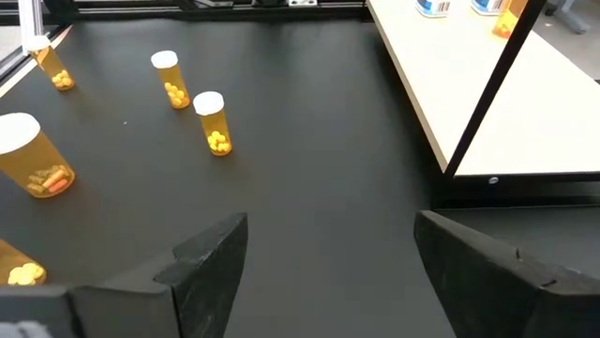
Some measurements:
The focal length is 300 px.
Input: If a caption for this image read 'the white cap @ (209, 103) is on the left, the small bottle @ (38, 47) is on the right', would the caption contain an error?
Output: yes
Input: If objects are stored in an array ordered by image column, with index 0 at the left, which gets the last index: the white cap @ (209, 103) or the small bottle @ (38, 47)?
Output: the white cap
